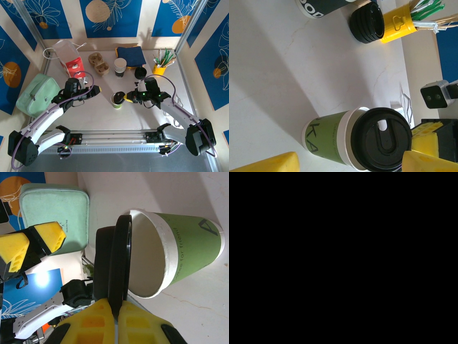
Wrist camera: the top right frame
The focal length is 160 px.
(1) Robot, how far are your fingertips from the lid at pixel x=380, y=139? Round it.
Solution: 4 in
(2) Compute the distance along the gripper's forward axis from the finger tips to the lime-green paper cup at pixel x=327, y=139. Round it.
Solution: 4 in
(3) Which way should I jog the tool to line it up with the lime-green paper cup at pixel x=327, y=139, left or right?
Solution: left
